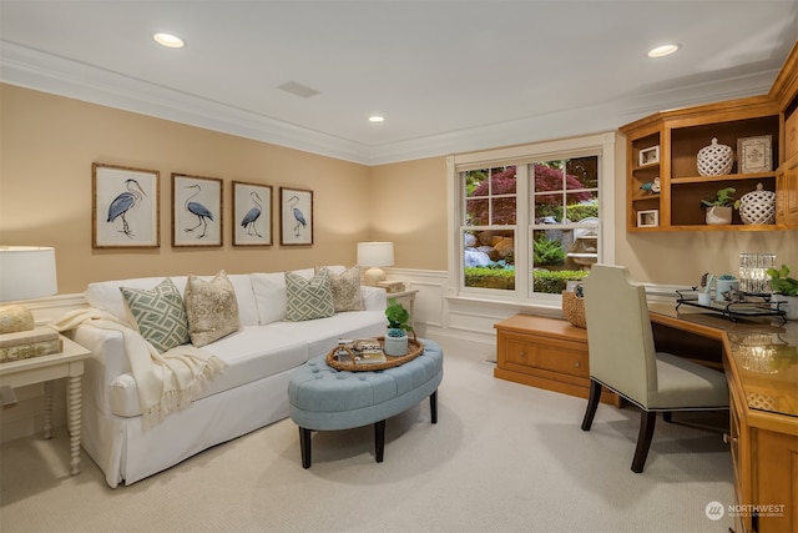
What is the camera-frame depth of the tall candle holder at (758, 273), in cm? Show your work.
Edge pixels: (757, 252), (757, 294)
True span across the view ≈ 27.3 cm
Span in the image = 294 − 252 = 42 px
Focal length ≈ 410 px
Distance from the camera = focal length × true span ÷ span in the image = 410 × 27.3 ÷ 42 = 266.5 cm
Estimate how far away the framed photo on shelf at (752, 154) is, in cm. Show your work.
Edge pixels: (754, 136), (754, 173)
True span across the view ≈ 25.9 cm
Span in the image = 173 − 136 = 37 px
Distance from the camera = focal length × true span ÷ span in the image = 410 × 25.9 ÷ 37 = 287.0 cm
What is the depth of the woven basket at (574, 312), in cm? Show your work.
Edge pixels: (572, 291), (575, 326)
True span across the view ≈ 30.1 cm
Span in the image = √((575 − 572)² + (326 − 291)²) = 35 px
Distance from the camera = focal length × true span ÷ span in the image = 410 × 30.1 ÷ 35 = 352.6 cm
